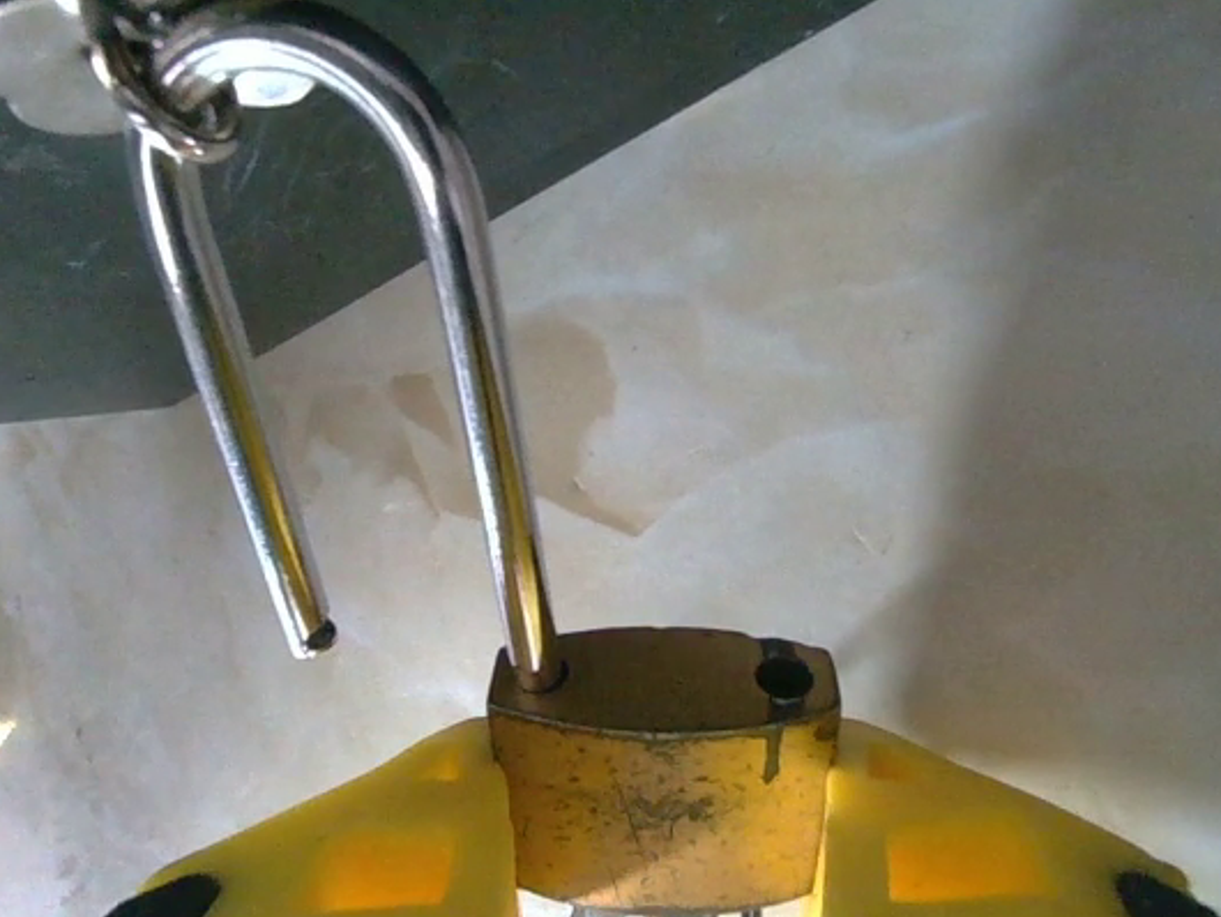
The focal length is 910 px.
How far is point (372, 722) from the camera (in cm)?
14.5
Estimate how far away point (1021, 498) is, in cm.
8.5
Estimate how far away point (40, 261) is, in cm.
10.0
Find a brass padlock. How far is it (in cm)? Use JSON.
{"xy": [666, 777], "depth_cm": 7.8}
